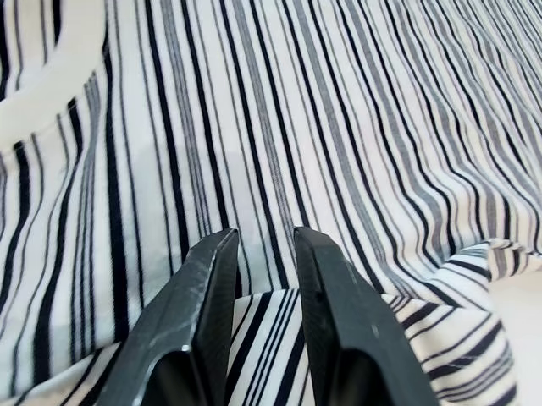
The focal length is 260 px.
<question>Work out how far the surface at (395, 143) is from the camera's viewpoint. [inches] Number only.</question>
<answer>5.9</answer>
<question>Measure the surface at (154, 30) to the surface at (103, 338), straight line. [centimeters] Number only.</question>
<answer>14.3</answer>
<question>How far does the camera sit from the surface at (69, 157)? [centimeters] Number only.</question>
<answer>10.4</answer>
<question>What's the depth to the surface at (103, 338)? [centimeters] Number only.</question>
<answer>8.6</answer>
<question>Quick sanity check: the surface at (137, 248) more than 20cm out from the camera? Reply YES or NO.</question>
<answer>NO.</answer>
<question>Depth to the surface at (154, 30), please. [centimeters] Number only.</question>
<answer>13.0</answer>
